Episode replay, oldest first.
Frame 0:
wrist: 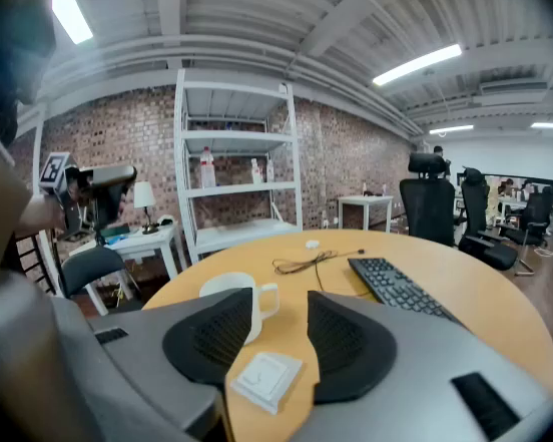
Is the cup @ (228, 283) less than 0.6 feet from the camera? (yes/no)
no
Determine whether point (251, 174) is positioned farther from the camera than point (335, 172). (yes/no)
no
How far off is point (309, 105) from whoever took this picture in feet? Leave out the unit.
6.4
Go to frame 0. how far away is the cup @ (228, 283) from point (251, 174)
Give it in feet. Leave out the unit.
5.5
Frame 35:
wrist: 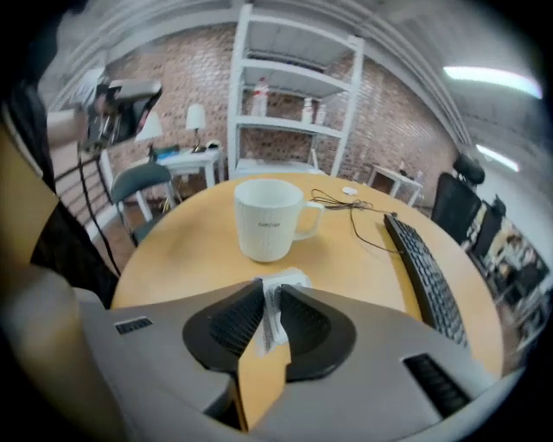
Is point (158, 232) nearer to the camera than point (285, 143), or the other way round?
point (158, 232)
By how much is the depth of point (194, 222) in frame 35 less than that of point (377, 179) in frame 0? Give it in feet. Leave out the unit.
8.4
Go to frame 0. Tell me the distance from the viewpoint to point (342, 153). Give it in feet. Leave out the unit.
7.5
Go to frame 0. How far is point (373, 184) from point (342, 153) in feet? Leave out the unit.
3.6
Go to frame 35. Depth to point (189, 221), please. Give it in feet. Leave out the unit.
0.8
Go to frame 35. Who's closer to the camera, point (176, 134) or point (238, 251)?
point (238, 251)
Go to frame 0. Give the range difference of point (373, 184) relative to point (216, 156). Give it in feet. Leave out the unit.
3.8
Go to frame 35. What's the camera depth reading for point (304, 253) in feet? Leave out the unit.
0.7
